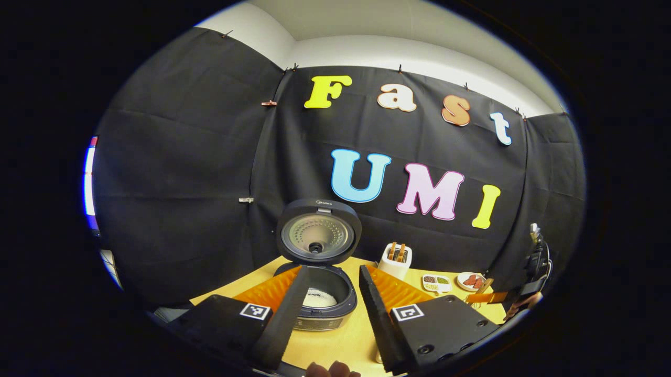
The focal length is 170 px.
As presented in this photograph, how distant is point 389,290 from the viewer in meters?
0.092

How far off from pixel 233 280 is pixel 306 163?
1027 millimetres

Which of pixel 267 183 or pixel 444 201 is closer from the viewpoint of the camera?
pixel 444 201

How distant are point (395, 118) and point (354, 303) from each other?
0.979m

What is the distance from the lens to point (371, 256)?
0.915m

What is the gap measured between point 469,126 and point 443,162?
32.9 centimetres

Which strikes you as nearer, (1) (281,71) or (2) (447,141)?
(2) (447,141)

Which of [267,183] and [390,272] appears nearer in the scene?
[390,272]

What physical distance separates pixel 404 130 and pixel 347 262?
2.859 feet

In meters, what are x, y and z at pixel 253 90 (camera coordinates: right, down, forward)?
(-0.537, -0.743, 0.792)

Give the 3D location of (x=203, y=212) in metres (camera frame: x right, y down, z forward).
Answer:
(-0.689, 0.122, 0.657)

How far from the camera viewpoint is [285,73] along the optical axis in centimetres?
96.4

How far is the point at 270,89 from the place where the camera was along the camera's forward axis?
92.7cm

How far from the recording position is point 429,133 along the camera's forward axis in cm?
77.3

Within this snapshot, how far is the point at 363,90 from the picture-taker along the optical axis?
0.853 meters

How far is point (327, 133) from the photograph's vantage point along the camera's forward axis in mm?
943

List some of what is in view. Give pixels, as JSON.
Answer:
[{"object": "rice cooker", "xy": [321, 306]}]

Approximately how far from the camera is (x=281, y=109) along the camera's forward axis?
38.42 inches
